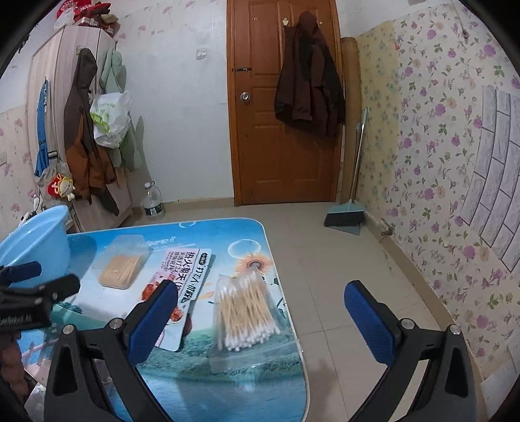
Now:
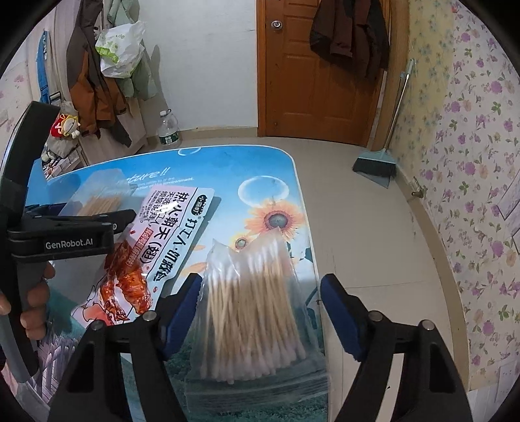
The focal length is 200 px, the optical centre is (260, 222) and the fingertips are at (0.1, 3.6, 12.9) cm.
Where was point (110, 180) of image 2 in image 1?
[134, 243]
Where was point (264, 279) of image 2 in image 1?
[250, 292]
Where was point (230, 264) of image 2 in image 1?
[230, 285]
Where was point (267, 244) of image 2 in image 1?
[249, 274]
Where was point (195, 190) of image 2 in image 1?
[199, 250]
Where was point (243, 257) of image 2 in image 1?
[236, 280]
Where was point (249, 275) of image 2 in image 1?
[241, 290]
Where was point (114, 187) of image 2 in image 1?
[138, 249]
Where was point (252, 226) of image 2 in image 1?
[239, 269]
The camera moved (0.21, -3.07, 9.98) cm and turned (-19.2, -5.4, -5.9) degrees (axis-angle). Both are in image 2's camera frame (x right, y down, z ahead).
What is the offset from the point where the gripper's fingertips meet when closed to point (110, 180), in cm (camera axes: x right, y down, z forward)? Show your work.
Same point in image 1: (134, 243)
Lens distortion: too large to triangulate
Depth by eye ≈ 18.2 cm
Right of the camera ≈ -17.8 cm
Down from the camera ≈ -5.0 cm
From the fingertips = (right, down, depth) − fingertips = (-17.8, -5.0, 18.2) − (0.1, 3.6, 12.9) = (-17.9, -8.6, 5.3) cm
Would closing now pinch that exact spot? no
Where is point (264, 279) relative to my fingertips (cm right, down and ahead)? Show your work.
Same point in image 1: (250, 292)
Lens distortion: small
Corrected for the turn = (250, 292) rotated by (19.2, 5.4, 5.9) degrees = (266, 222)
Parallax in y = 222 − 279 = -57 px
Pixels from centre = 222 − 222 = 0 px
Depth = (focal length × move down − pixels from centre × move ahead) ÷ parallax = (200 × (-3.07) − 0 × 9.98) ÷ (-57) = (-614 − 0) ÷ (-57) = -614 ÷ (-57) = 10.8 cm
Right of the camera = (x − centre x) × depth ÷ focal length = (264 − 260) × 10.8 ÷ 200 = 0.2 cm
Down from the camera = (y − centre y) × depth ÷ focal length = (279 − 222) × 10.8 ÷ 200 = 3.1 cm
From the fingertips = (right, down, depth) − fingertips = (0.2, 3.1, 10.8) − (0.1, 3.6, 12.9) = (0.1, -0.5, -2.1) cm
Would closing now pinch that exact spot? maybe
